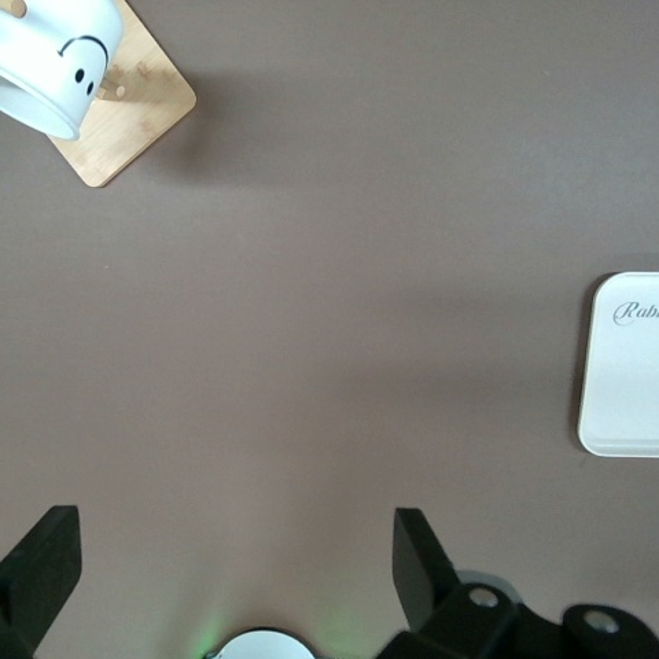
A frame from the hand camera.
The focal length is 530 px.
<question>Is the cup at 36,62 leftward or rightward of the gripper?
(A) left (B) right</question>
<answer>A</answer>
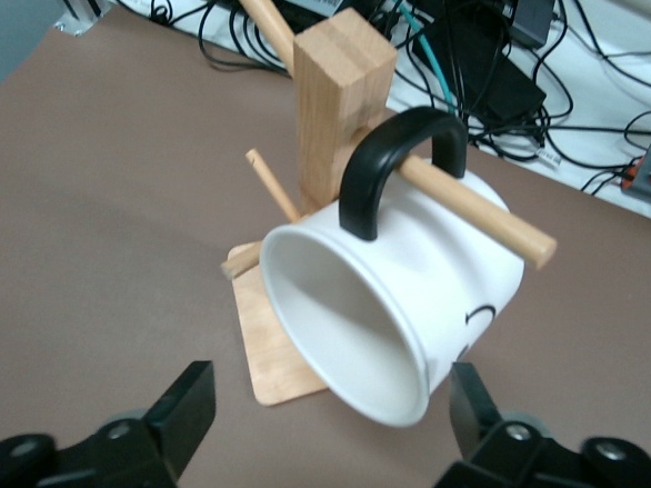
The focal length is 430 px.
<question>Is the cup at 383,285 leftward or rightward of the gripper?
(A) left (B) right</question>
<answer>B</answer>
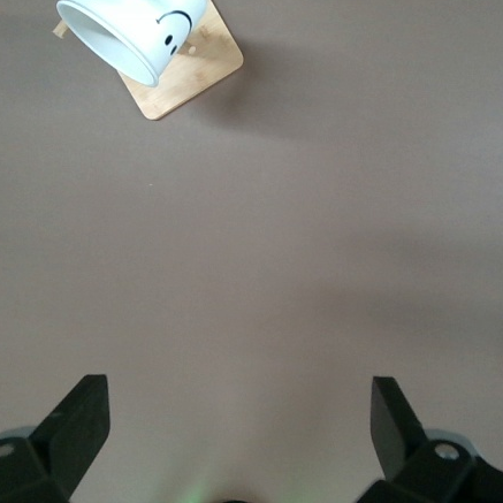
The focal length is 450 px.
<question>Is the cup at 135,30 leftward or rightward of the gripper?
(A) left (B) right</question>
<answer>A</answer>
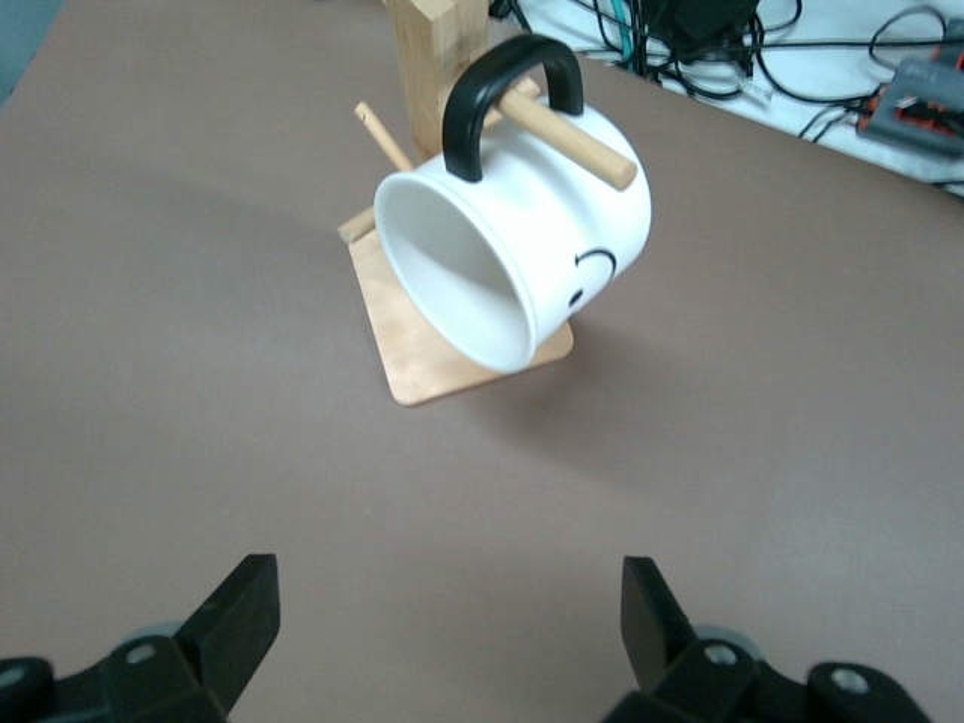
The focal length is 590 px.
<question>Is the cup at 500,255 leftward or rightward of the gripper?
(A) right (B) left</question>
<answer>A</answer>
